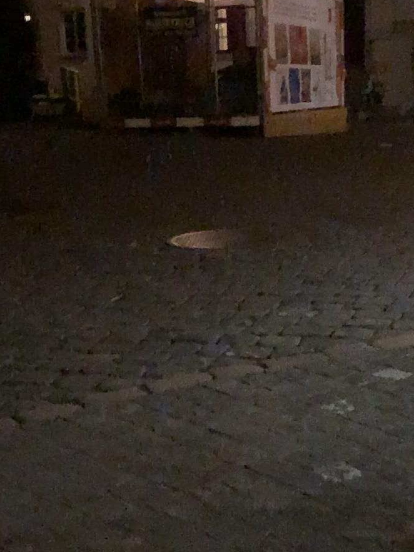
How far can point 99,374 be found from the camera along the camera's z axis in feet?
10.8

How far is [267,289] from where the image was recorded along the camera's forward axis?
14.3 ft

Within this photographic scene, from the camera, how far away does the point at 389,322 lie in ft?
12.0

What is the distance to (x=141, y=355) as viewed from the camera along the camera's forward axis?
3.47 meters

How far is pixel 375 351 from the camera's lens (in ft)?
10.9

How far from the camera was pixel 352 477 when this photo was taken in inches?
89.2

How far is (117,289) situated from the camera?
4.55 metres

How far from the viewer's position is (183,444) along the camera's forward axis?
2.56 metres
